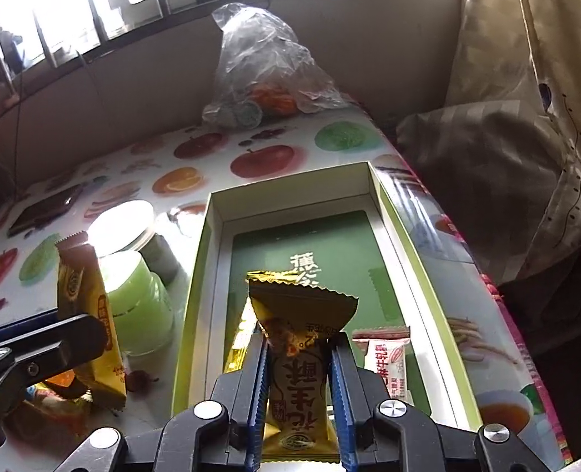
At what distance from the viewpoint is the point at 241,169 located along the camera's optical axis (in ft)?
1.367

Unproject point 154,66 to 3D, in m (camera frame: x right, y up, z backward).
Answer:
(-0.262, 0.331, -0.567)

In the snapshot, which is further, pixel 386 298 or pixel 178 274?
pixel 178 274

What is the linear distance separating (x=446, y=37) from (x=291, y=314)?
0.693 metres

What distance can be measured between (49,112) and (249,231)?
61.7 centimetres

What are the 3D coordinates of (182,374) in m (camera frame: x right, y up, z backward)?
(-0.061, -0.077, -0.174)

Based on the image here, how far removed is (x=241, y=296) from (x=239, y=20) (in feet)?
1.299

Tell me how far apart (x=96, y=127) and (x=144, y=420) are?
0.638m

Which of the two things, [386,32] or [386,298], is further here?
[386,32]

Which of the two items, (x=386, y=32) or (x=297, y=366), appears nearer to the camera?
(x=297, y=366)

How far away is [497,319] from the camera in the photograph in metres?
0.190

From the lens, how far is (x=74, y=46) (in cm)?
53.6

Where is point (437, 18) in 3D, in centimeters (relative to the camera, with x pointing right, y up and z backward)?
(28.8, 43.8, -53.5)

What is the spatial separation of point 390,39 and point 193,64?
1.243ft

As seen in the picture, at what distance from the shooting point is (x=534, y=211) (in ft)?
1.438

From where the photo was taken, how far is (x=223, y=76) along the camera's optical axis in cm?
48.0

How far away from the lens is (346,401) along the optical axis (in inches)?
3.20

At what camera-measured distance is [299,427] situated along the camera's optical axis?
0.105m

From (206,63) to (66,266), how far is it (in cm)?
56.7

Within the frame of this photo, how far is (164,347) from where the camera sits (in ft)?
0.752

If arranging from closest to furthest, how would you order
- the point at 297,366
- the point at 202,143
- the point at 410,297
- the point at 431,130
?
1. the point at 297,366
2. the point at 410,297
3. the point at 202,143
4. the point at 431,130

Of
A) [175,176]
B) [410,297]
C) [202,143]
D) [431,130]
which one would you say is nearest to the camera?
[410,297]

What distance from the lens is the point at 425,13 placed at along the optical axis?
53.1 cm
